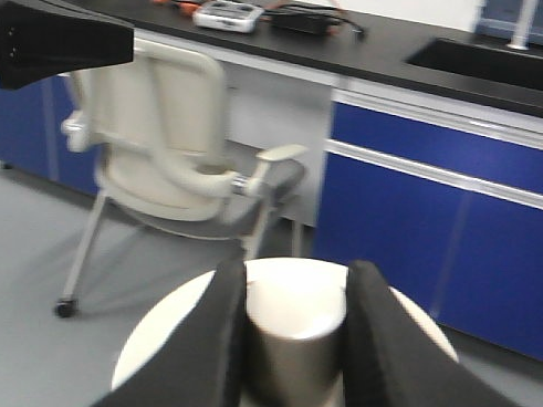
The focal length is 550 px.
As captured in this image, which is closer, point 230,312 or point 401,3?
point 230,312

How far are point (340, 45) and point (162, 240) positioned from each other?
36.43 inches

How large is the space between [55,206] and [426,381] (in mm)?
2162

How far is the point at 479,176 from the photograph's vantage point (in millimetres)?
1308

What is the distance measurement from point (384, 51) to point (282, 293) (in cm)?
147.6

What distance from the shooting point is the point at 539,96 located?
1.214 metres

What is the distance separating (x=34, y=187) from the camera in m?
2.184

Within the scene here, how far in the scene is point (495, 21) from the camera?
66.43 inches

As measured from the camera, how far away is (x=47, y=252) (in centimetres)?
183.8

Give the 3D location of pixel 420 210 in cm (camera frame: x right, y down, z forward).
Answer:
(39.7, 1.9, 142.6)

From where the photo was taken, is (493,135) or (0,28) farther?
(493,135)

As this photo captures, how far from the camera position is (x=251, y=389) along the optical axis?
10.4cm

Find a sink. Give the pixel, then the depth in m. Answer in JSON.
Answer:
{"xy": [505, 70], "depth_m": 1.548}

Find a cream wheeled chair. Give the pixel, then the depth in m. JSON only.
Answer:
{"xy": [168, 147], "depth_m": 1.169}

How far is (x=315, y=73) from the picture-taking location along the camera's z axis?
1.386 meters

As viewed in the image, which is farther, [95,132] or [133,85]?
[95,132]

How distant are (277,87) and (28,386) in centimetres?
115.8

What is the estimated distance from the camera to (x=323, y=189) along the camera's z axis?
1550 mm

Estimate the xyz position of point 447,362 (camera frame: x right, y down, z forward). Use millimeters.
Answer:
(27, 24, 84)
